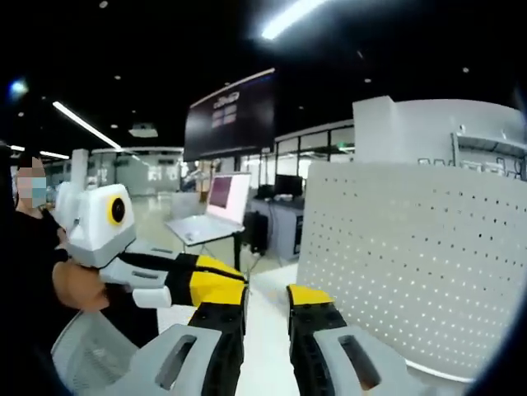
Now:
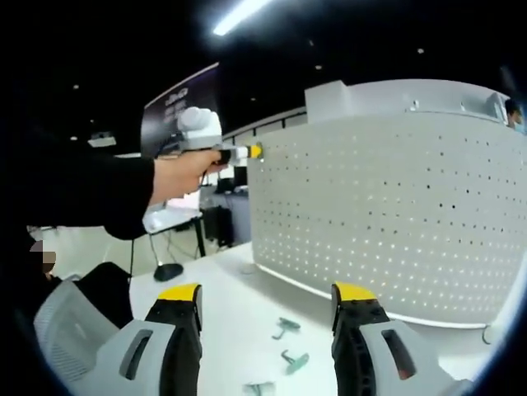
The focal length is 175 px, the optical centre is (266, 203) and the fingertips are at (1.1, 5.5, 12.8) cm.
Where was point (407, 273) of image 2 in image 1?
[438, 317]
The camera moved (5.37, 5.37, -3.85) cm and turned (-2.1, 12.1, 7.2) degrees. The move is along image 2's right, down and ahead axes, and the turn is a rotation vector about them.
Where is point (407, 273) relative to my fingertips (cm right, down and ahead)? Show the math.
In image 1: (438, 317)
Lens distortion: too large to triangulate
Estimated depth ≈ 20.8 cm
Right of the camera ≈ 24.2 cm
Down from the camera ≈ 12.0 cm
Offset = (right, down, depth) - fingertips = (24.2, 12.0, 20.8) - (1.1, 5.5, 12.8) = (23.1, 6.5, 8.0) cm
Would the fingertips close on that exact spot? no
